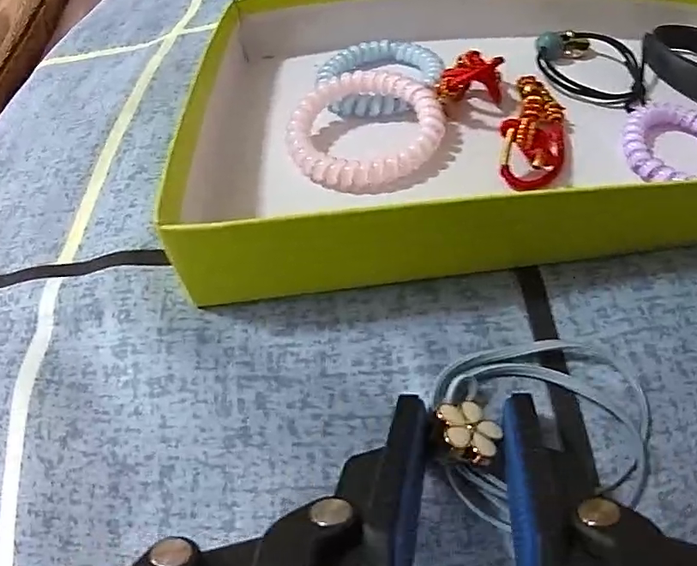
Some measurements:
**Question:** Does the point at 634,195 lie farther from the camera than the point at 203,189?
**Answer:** no

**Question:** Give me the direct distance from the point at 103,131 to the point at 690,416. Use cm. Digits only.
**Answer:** 24.9

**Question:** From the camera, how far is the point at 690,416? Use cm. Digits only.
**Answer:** 11.3

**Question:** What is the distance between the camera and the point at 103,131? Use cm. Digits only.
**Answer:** 21.7

